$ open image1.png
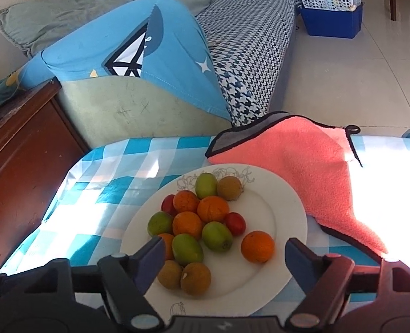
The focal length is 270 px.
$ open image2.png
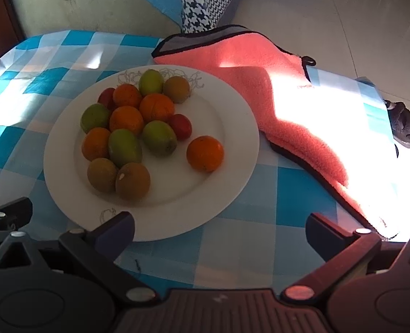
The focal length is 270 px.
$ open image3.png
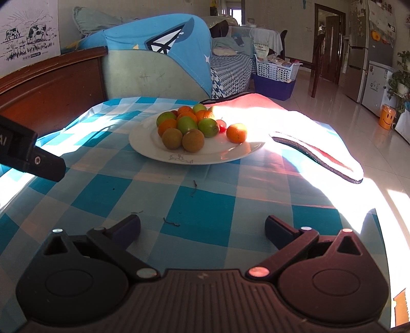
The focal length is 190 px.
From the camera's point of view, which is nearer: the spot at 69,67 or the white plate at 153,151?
the white plate at 153,151

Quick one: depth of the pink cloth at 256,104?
about 35.2 centimeters

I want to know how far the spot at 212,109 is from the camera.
about 33.1 centimeters

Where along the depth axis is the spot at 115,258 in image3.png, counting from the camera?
about 6.3 centimeters

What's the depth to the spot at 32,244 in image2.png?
about 7.3 centimeters

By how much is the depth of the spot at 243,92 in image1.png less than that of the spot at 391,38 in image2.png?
55.9 centimeters

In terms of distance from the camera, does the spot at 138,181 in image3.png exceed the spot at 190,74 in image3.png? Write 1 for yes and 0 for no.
0

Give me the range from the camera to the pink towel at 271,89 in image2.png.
about 26.0 centimeters

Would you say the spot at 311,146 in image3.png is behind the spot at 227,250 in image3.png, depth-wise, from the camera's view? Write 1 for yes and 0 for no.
1

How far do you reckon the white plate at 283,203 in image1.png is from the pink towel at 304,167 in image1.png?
about 4.7 centimeters

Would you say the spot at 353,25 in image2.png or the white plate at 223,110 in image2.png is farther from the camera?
the spot at 353,25 in image2.png

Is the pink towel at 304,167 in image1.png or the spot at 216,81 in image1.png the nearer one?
the pink towel at 304,167 in image1.png

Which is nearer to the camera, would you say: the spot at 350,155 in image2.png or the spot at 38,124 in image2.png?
the spot at 350,155 in image2.png

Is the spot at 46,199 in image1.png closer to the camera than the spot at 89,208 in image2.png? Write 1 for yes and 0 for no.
0

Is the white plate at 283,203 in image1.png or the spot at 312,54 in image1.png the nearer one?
the white plate at 283,203 in image1.png

